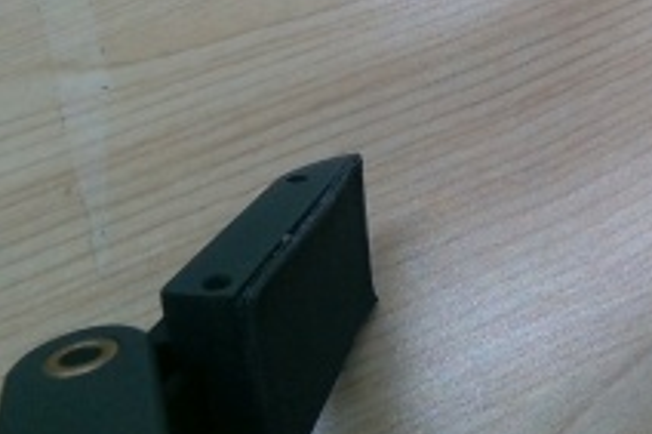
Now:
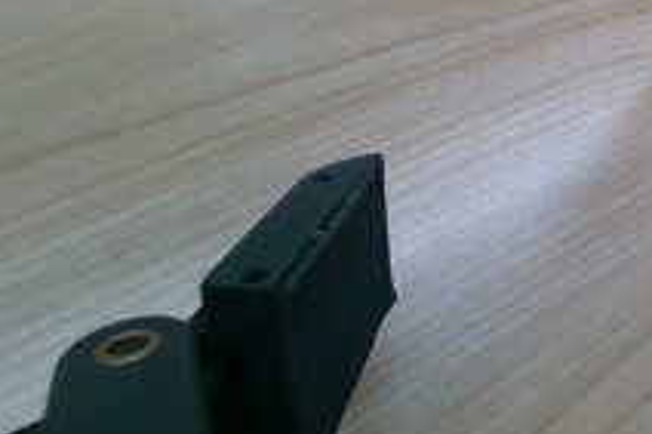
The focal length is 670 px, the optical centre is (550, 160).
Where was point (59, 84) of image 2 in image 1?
out of view
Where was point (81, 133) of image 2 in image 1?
out of view
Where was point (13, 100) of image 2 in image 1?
out of view
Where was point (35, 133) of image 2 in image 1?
out of view
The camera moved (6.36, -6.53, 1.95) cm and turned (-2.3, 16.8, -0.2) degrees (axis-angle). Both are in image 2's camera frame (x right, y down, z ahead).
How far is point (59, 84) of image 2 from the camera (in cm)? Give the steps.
In image 1: out of view, so can't triangulate
Estimated depth ≈ 13.0 cm
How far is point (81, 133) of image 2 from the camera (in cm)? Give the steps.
In image 1: out of view, so can't triangulate
Estimated depth ≈ 12.7 cm
